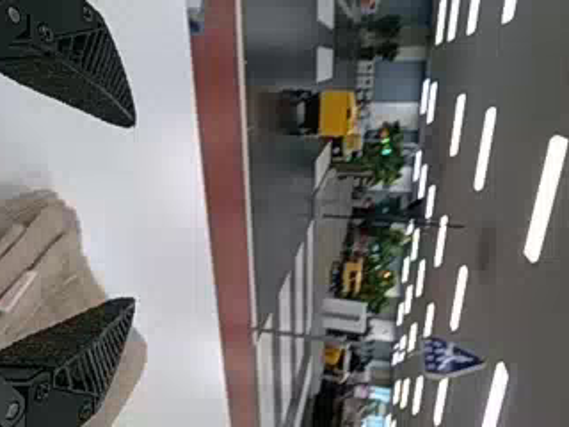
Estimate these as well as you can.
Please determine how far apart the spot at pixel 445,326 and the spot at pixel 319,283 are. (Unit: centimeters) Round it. 270 cm
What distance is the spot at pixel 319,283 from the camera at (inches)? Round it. 317 in
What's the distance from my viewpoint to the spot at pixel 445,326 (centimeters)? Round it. 784 cm
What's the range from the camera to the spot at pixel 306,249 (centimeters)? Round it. 649 cm
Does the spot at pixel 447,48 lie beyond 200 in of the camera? yes
